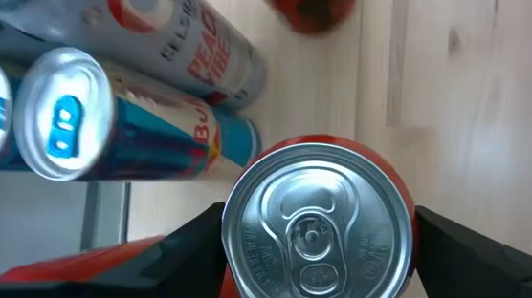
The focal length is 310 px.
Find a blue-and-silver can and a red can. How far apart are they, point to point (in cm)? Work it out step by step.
Blue-and-silver can: at (3, 74), depth ≈ 13.2 cm
Red can: at (315, 9), depth ≈ 19.5 cm
Offset in the image plane ≈ 15.1 cm
Depth offset = 19.5 − 13.2 = 6.3 cm
Straight-line distance = √(offset in the image plane² + depth offset²) = √(15.1² + 6.3²) = 16.4 cm
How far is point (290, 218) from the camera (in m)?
0.09
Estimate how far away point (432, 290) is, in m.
0.09
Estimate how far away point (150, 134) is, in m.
0.13
